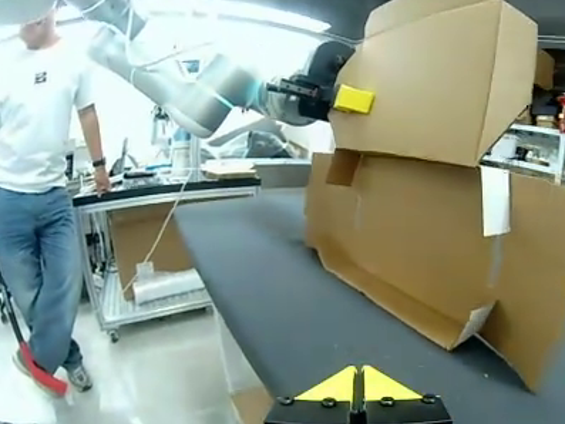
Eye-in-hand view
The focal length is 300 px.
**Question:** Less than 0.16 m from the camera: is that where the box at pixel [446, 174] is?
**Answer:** No.

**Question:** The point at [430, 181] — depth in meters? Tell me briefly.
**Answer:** Maybe 0.241 m.

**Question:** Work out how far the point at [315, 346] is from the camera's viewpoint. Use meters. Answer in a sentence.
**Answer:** It's 0.208 m away.

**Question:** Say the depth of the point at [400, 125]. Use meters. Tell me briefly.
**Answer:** 0.236 m, roughly.

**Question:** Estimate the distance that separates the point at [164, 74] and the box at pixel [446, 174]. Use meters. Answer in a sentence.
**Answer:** It's about 0.526 m.

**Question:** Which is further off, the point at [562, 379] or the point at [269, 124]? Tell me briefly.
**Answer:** Looks like the point at [269, 124].

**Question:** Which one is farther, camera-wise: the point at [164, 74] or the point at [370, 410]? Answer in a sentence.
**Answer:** The point at [164, 74] sits farther back.

